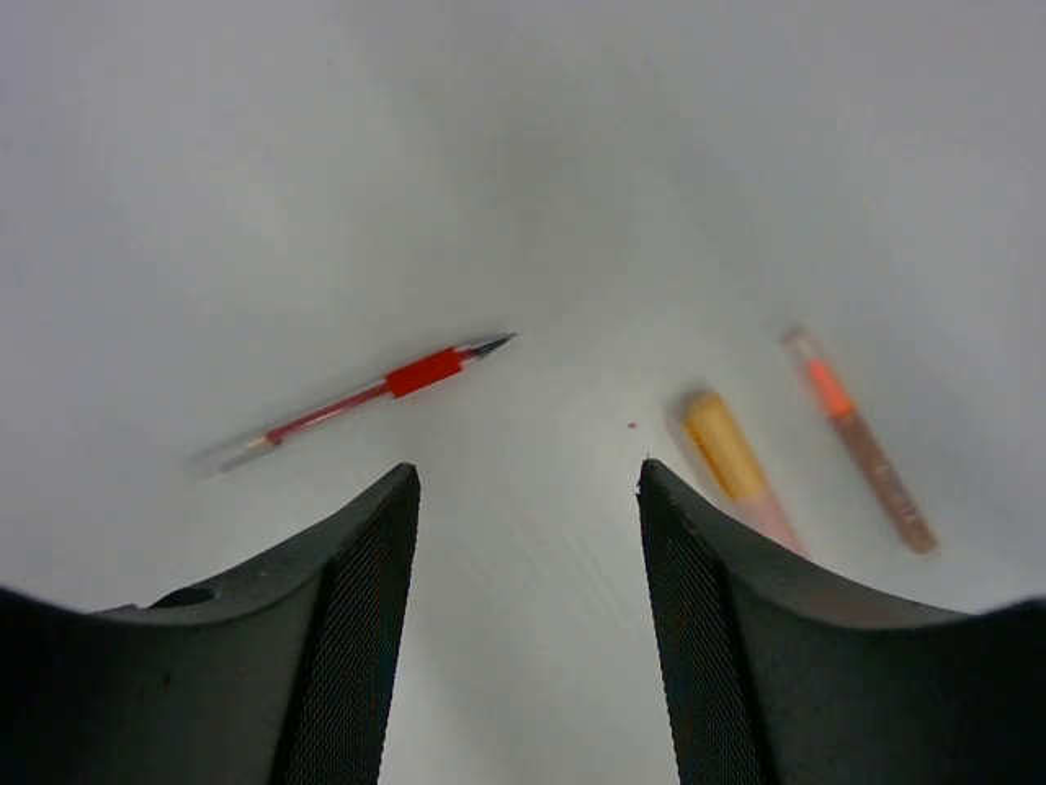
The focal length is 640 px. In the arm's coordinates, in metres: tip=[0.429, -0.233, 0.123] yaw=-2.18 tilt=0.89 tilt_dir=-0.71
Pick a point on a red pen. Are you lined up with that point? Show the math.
Red pen: at (451, 360)
Where the gripper would land if lowered straight down: (495, 443)
Error right in the picture ≈ -0.017 m
Error up in the picture ≈ 0.033 m
Picture right, in the arm's axes = (cos(yaw), sin(yaw)) = (cos(-2.18), sin(-2.18)) = (-0.572, -0.820)
Picture up, in the arm's axes = (-sin(yaw), cos(yaw)) = (0.820, -0.572)
Move = error right * picture right + error up * picture up = -0.017 * (-0.572, -0.820) + 0.033 * (0.820, -0.572) = (0.037, -0.005) m
New position = tip + move = (0.429, -0.233) + (0.037, -0.005) = (0.466, -0.238) m
Length of the move = sqrt(0.037^2 + (-0.005)^2) = 0.037 m
Lined up (within 0.02 m)? 0.037 >= 0.02, so no
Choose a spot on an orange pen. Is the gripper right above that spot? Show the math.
Orange pen: at (870, 458)
Where the gripper would land if lowered straight down: (495, 443)
Error right in the picture ≈ 0.164 m
Error up in the picture ≈ -0.008 m
Picture right, in the arm's axes = (cos(yaw), sin(yaw)) = (cos(-2.18), sin(-2.18)) = (-0.572, -0.820)
Picture up, in the arm's axes = (-sin(yaw), cos(yaw)) = (0.820, -0.572)
Move = error right * picture right + error up * picture up = 0.164 * (-0.572, -0.820) + (-0.008) * (0.820, -0.572) = (-0.100, -0.130) m
New position = tip + move = (0.429, -0.233) + (-0.100, -0.130) = (0.329, -0.363) m
Length of the move = sqrt((-0.100)^2 + (-0.130)^2) = 0.164 m
Lined up (within 0.02 m)? 0.164 >= 0.02, so no
